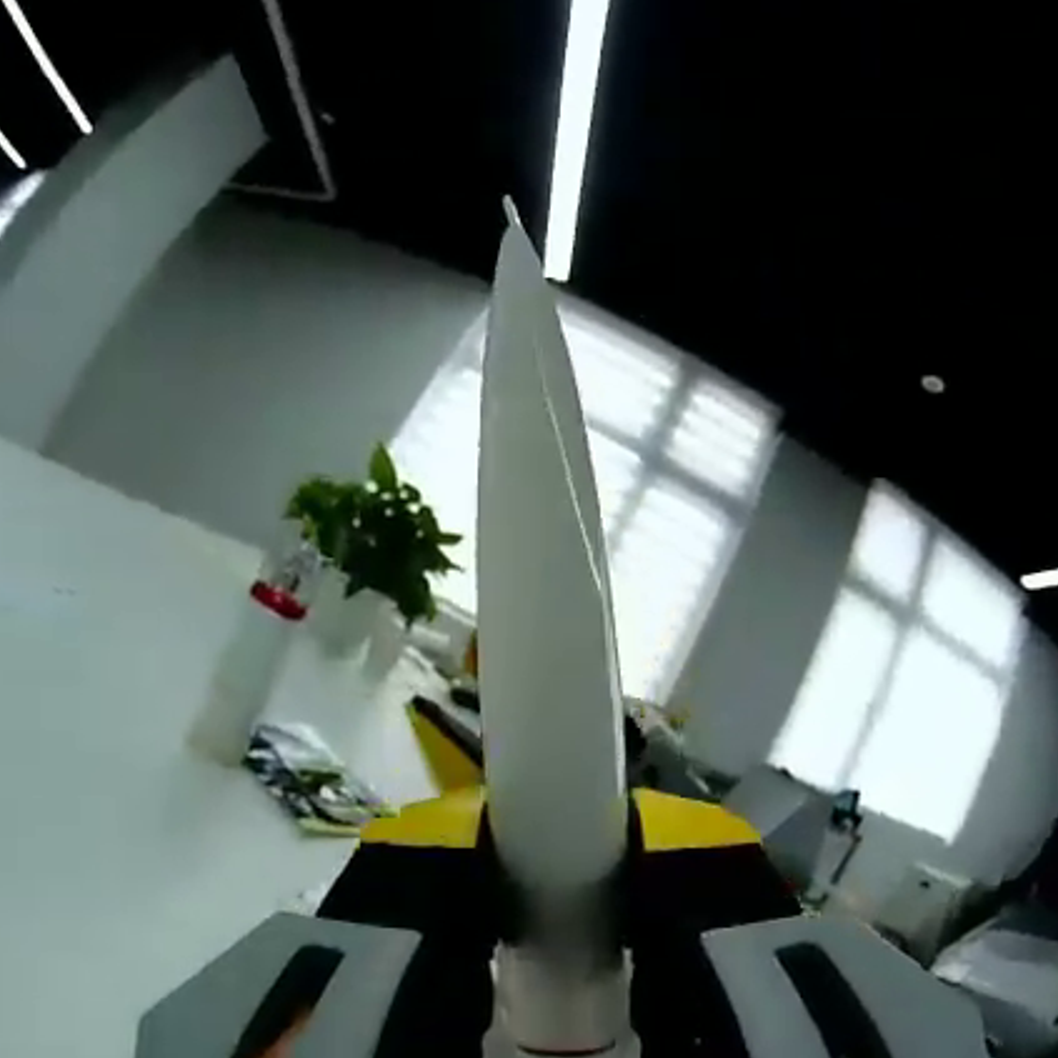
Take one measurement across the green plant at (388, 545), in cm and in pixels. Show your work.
Actual size ~ 31.7 cm
Edges: (329, 477), (434, 599)
Size in pixels = sqrt((434 - 329)**2 + (599 - 477)**2) = 161 px
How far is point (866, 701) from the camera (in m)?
2.392
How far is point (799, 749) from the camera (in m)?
2.349
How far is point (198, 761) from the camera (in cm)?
27.4
